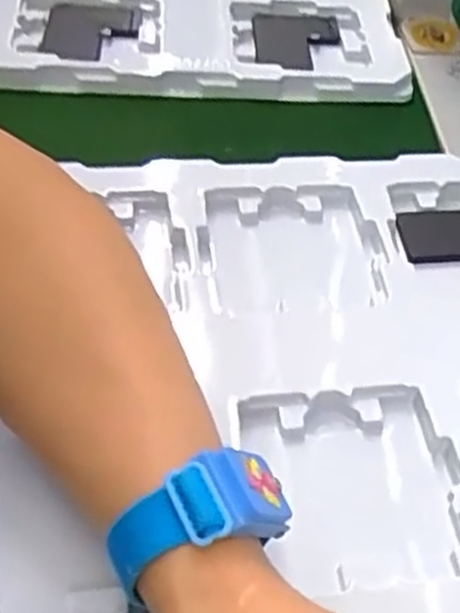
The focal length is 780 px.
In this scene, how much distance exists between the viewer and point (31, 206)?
304mm

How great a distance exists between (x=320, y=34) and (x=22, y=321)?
382mm

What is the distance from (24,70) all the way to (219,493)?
358mm

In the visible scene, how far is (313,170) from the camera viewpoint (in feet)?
1.445

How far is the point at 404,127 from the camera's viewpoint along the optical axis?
0.525 meters

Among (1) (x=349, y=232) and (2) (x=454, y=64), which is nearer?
(1) (x=349, y=232)

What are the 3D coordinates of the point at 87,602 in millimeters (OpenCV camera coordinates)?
(-50, 104, 267)

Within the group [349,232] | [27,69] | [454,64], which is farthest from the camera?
[454,64]

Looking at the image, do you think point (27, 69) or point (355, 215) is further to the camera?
point (27, 69)

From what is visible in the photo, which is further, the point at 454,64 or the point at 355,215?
the point at 454,64

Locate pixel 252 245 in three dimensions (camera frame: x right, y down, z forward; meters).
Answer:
(0.013, -0.031, 0.421)

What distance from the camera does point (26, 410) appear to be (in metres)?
0.274

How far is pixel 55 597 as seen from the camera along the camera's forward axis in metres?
0.271

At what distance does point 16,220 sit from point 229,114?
0.840 feet

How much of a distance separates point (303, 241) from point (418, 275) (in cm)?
6.6

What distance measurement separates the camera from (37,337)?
0.277 meters

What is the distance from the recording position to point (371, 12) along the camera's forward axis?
592mm

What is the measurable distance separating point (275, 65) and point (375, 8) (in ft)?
0.409

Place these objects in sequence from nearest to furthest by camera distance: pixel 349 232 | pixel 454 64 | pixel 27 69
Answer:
pixel 349 232, pixel 27 69, pixel 454 64

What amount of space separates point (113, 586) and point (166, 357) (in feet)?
0.276

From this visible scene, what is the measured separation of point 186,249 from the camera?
0.404m

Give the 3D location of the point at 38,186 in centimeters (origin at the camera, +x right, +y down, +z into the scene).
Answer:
(-7.3, -4.5, 31.5)

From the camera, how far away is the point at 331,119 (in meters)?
0.527
